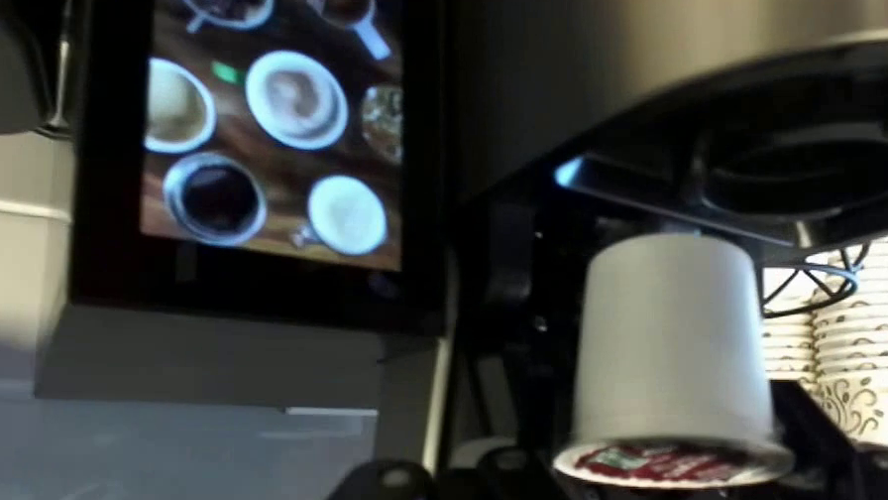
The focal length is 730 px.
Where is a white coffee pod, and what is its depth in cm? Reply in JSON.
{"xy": [675, 334], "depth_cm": 14.0}
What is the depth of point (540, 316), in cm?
20.0
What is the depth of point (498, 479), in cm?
11.9
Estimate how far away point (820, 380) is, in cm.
58.4
